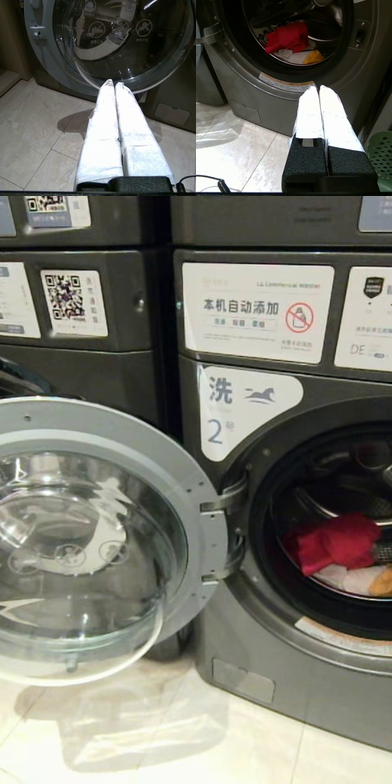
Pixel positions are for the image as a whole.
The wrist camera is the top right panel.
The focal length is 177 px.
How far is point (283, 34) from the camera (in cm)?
70.0
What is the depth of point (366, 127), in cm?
70.3
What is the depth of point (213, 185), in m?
0.733
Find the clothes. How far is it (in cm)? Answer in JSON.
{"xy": [289, 38], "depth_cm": 69.4}
